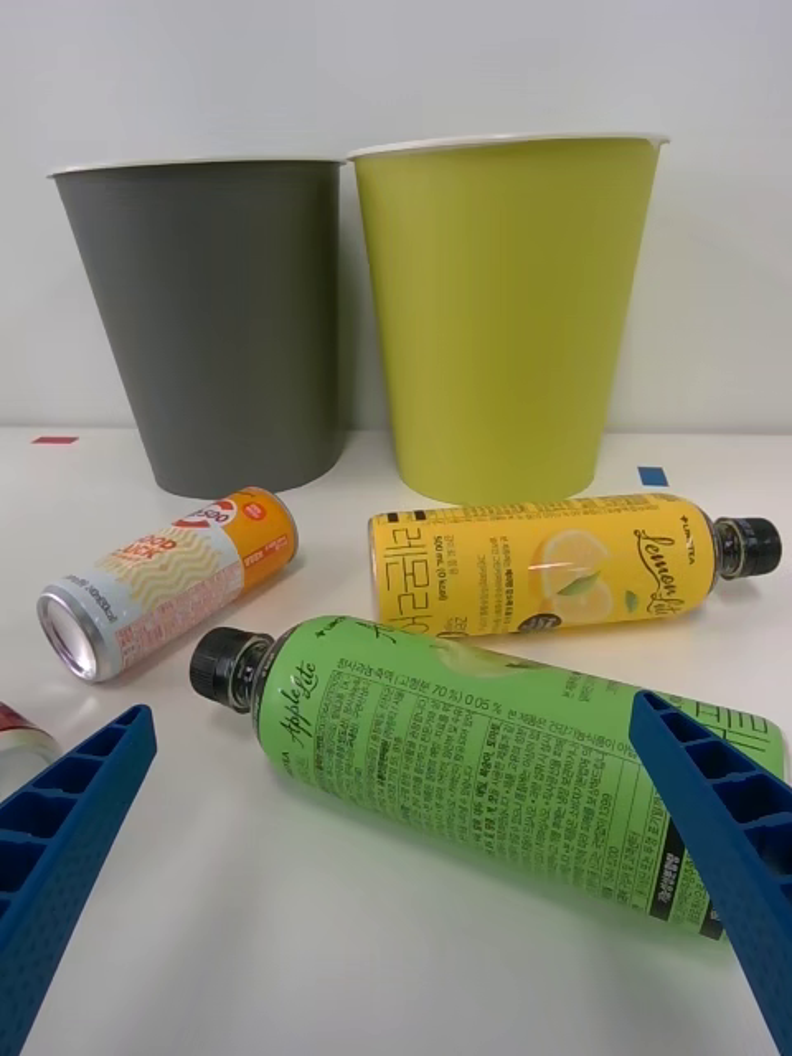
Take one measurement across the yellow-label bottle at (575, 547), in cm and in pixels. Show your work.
Physical size: about 6.0 cm
Edges: (572, 500), (581, 624)
Apparent size = sqrt((581 - 572)^2 + (624 - 500)^2) = 124 px
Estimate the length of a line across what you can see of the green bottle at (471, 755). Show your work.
Physical size: about 6.1 cm
Edges: (442, 836), (507, 656)
Apparent size = sqrt((507 - 442)^2 + (836 - 656)^2) = 191 px
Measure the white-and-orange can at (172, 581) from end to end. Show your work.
Physical size: about 13.8 cm
Edges: (53, 645), (292, 518)
Apparent size = sqrt((292 - 53)^2 + (645 - 518)^2) = 271 px
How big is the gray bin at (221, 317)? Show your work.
Physical size: about 23.0 cm
Edges: (196, 162), (200, 495)
Apparent size = sqrt((200 - 196)^2 + (495 - 162)^2) = 333 px
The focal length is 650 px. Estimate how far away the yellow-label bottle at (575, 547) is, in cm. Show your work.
Distance from the camera = focal length * physical size / apparent size = 650 * 6.0 / 124 = 31.5 cm
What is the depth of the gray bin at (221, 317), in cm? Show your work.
Distance from the camera = focal length * physical size / apparent size = 650 * 23.0 / 333 = 44.9 cm
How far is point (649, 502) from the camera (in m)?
0.32
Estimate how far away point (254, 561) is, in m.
0.36
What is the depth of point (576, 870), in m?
0.18
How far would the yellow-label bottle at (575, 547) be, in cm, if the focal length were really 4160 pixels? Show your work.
Distance from the camera = focal length * physical size / apparent size = 4160 * 6.0 / 124 = 201.3 cm
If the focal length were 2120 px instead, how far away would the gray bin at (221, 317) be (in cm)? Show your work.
Distance from the camera = focal length * physical size / apparent size = 2120 * 23.0 / 333 = 146.4 cm
